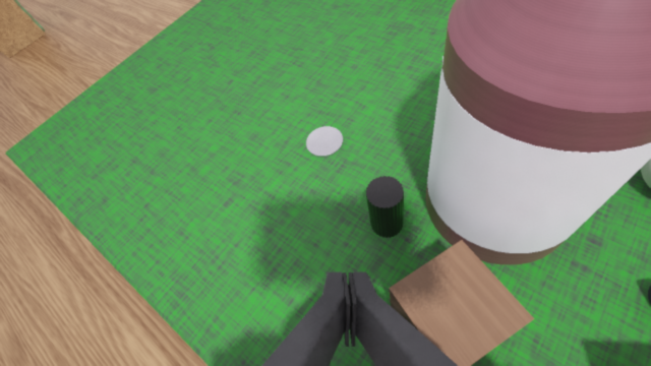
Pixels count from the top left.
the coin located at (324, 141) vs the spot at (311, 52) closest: coin located at (324, 141)
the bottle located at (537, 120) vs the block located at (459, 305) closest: bottle
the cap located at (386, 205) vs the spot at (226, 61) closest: cap located at (386, 205)
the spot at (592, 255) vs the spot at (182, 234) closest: spot at (592, 255)
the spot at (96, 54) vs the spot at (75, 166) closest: spot at (75, 166)
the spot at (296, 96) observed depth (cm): 23.6
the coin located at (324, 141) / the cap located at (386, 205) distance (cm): 7.7
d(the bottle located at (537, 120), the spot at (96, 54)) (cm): 218.3
